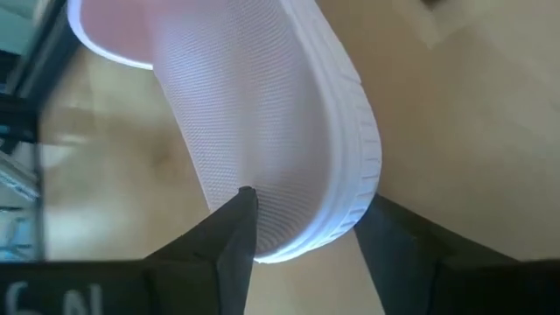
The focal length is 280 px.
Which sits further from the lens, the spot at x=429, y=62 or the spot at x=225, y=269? spot at x=429, y=62
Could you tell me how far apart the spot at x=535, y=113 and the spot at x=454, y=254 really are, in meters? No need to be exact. 0.05
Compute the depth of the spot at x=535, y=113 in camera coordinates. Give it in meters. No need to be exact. 0.07
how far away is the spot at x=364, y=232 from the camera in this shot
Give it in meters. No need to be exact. 0.09
